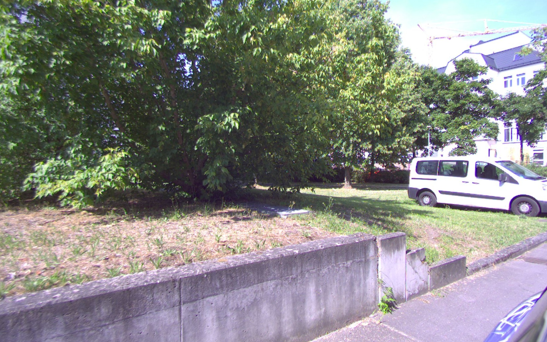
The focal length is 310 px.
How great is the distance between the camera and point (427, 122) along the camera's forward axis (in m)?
25.7

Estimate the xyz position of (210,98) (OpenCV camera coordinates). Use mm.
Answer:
(-1049, -1165, 5051)

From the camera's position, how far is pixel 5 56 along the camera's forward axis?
3364mm

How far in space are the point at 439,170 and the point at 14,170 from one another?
12363mm

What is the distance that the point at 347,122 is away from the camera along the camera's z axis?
20.7 feet

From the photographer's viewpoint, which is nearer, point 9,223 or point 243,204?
point 9,223

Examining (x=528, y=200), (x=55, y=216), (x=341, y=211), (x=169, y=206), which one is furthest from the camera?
(x=528, y=200)

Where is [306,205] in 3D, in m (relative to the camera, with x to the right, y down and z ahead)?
(0.67, 0.67, 6.19)

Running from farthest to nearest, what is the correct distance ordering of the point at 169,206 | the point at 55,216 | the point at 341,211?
the point at 341,211 → the point at 169,206 → the point at 55,216

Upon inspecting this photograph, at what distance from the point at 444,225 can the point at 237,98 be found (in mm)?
5440

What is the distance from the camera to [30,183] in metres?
4.37

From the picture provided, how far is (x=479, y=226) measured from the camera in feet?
23.0

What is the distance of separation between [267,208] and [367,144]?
46.6 ft

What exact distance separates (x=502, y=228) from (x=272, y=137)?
5.61 meters

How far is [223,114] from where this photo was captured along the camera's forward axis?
436cm

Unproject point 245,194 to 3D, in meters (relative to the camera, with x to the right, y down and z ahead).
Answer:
(-0.72, 0.57, 7.78)

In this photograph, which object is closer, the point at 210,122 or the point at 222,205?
the point at 210,122

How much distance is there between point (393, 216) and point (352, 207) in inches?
38.1

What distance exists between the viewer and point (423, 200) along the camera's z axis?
12019mm

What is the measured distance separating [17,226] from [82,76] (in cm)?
194

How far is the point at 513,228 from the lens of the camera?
6968 millimetres

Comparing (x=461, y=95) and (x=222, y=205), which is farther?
(x=461, y=95)

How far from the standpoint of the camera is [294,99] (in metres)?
4.50
